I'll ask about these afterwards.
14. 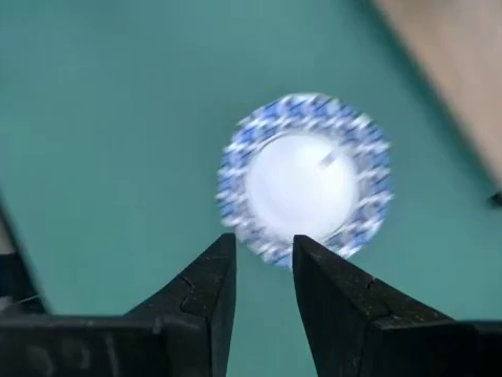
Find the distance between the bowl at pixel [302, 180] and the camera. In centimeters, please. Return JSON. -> {"result_cm": 39.4}
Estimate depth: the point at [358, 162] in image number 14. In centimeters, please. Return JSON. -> {"result_cm": 37.2}
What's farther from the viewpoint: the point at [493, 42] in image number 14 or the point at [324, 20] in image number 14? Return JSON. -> {"result": "point at [324, 20] in image number 14"}
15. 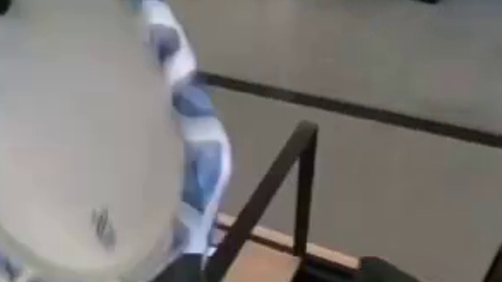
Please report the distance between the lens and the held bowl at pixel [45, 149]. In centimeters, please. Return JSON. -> {"result_cm": 25.2}
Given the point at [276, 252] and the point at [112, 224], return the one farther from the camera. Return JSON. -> {"result": "point at [276, 252]"}
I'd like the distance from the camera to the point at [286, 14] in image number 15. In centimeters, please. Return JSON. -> {"result_cm": 246.8}
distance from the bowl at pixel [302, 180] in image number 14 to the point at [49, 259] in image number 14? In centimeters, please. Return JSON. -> {"result_cm": 32.9}
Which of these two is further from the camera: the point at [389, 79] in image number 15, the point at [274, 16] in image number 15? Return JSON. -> {"result": "point at [274, 16] in image number 15"}
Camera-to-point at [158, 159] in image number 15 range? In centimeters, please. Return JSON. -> {"result_cm": 21.3}
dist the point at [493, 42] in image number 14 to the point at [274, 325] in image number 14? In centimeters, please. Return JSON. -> {"result_cm": 37.8}
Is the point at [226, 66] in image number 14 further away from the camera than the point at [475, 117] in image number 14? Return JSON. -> {"result": true}
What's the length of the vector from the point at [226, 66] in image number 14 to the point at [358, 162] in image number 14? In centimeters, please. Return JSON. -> {"result_cm": 19.7}
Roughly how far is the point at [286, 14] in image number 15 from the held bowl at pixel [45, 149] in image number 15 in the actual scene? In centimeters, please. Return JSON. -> {"result_cm": 229.6}
